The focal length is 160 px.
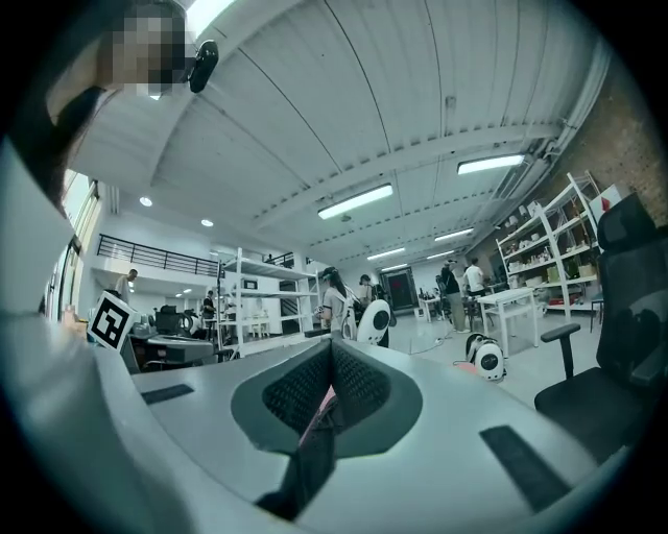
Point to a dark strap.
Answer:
[313, 455]

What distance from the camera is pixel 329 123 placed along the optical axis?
136.9cm

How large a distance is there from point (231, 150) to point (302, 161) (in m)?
0.901

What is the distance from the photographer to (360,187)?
244.7 cm

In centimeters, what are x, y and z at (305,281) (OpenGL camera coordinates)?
(-74.1, -42.3, -395.7)

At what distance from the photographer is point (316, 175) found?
2112 millimetres

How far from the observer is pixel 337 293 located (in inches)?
62.29

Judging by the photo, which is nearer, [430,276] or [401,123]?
[401,123]

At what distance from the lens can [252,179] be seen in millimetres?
1965

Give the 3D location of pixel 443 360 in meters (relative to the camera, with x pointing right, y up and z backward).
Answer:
(1.636, -1.446, -1.879)

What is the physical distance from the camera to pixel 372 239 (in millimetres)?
4643

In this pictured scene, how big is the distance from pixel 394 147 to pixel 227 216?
9.984 ft

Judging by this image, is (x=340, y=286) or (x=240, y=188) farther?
(x=240, y=188)

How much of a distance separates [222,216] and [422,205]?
163.32 inches

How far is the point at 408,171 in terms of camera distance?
2.156 m

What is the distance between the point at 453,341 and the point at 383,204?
3.056 meters

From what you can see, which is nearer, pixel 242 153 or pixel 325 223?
pixel 242 153

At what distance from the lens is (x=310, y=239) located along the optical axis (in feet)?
13.610
